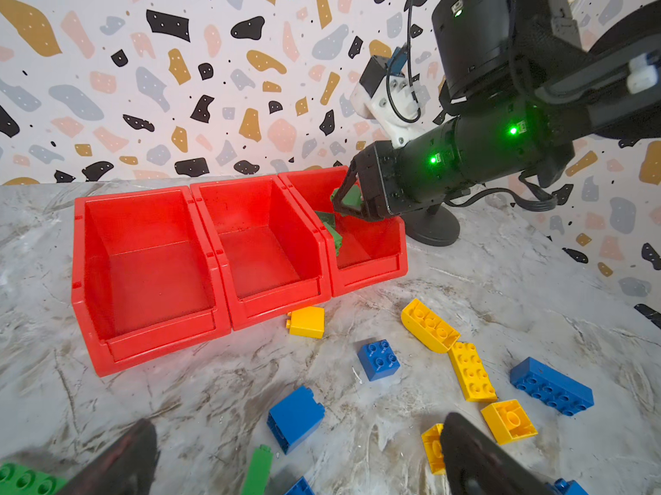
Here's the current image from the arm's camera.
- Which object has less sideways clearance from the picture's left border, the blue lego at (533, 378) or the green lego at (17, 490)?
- the green lego
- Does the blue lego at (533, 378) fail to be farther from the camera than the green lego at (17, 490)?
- no
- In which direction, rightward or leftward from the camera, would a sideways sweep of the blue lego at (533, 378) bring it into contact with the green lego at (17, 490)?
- leftward
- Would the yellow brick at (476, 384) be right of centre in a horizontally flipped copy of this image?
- no
